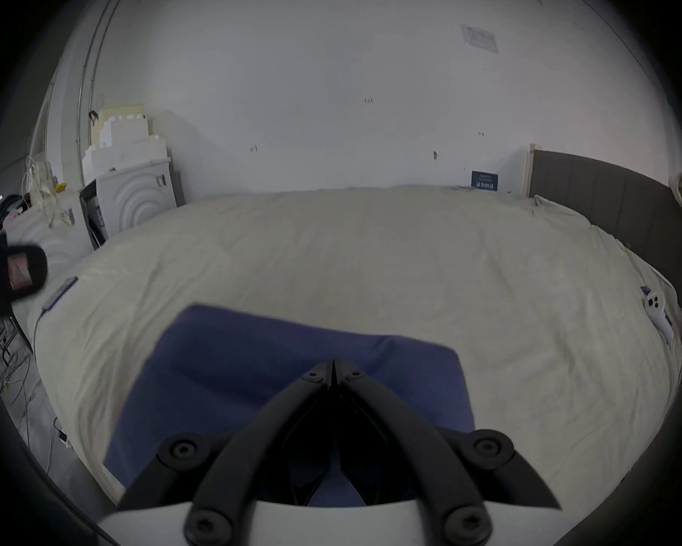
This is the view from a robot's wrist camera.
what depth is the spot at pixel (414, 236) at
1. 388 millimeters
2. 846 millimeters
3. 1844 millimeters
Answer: 1
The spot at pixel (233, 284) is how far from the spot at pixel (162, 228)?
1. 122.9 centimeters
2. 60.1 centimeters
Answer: 2
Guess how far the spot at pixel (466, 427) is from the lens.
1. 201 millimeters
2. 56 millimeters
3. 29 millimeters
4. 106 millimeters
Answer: 4
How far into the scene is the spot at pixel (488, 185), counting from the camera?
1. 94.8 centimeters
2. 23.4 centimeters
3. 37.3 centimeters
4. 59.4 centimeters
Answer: 1
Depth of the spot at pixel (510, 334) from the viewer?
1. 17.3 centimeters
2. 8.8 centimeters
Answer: 1
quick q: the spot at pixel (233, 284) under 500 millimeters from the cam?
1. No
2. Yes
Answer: 2
